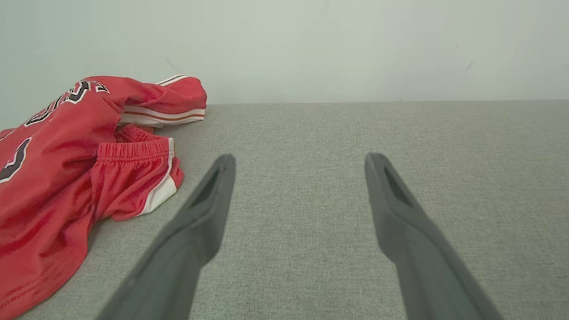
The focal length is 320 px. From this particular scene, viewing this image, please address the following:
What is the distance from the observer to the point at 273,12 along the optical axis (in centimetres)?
58.0

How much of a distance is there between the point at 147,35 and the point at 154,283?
26.56 inches

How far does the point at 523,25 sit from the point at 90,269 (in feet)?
2.378

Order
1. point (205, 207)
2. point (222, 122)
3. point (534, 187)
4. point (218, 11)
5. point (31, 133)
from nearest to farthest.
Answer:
point (205, 207) → point (534, 187) → point (31, 133) → point (222, 122) → point (218, 11)

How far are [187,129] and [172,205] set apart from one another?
164 millimetres

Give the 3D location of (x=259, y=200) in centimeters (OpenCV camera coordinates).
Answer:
(-2.5, 4.0, 31.7)

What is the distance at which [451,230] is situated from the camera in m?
0.262

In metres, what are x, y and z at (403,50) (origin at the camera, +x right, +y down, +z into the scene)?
(0.221, -0.205, 0.588)

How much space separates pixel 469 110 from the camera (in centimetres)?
43.1

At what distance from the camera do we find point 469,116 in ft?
1.351

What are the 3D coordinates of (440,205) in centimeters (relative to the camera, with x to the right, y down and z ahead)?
(14.0, 4.1, 28.4)

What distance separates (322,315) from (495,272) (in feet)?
0.439

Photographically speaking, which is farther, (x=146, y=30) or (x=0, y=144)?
(x=146, y=30)

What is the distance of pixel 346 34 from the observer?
585 mm

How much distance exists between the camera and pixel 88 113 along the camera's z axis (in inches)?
12.77

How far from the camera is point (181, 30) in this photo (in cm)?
62.0

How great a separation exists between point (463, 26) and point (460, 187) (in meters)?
0.395

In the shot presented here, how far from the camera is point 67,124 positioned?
12.30 inches

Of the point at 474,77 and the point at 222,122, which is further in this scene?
the point at 474,77

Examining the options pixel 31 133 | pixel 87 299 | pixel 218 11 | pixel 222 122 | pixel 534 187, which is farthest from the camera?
pixel 218 11

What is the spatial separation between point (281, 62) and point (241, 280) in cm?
47.5

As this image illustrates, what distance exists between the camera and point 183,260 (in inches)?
2.98

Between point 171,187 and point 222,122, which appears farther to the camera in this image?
point 222,122
